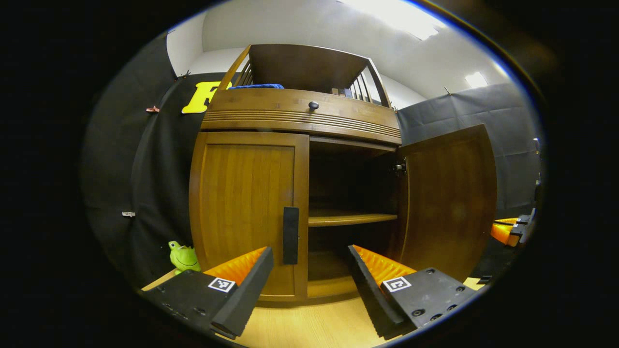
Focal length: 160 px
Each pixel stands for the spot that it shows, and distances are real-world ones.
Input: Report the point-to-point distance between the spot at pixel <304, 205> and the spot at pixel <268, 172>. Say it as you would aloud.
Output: One hundred eleven millimetres.
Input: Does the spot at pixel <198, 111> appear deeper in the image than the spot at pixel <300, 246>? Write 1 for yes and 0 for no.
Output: 1
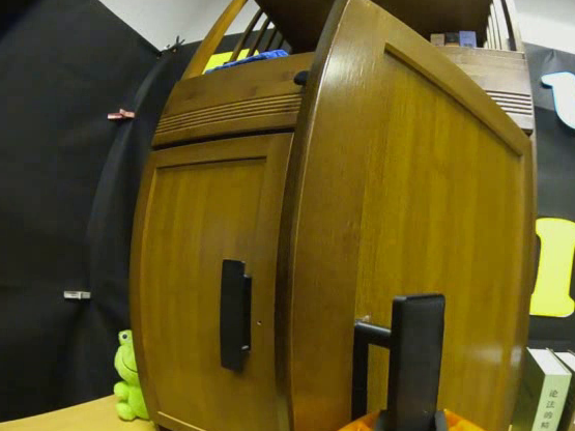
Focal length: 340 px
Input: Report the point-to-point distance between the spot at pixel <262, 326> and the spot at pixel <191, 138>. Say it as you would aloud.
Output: Three hundred twenty-four millimetres.
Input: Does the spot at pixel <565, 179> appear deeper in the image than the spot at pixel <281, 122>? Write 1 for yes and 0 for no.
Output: 1
